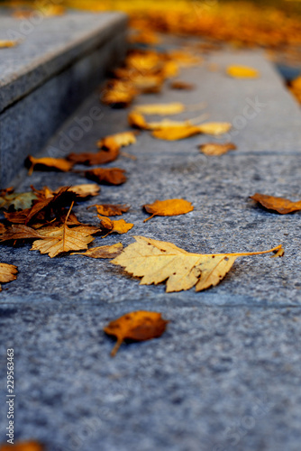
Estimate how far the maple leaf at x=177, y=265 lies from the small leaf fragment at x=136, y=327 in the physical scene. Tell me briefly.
About 55mm, straight-line.

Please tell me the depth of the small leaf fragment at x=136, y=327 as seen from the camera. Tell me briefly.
I'd estimate 331mm.

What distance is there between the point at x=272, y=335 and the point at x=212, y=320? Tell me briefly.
They're about 31mm apart.

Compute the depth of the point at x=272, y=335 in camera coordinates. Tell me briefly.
I'd say 329mm.

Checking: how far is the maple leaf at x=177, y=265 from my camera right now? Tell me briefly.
The maple leaf at x=177, y=265 sits about 373mm away.

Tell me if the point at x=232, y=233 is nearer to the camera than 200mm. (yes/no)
no

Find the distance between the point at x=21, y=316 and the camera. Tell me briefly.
343mm, roughly.

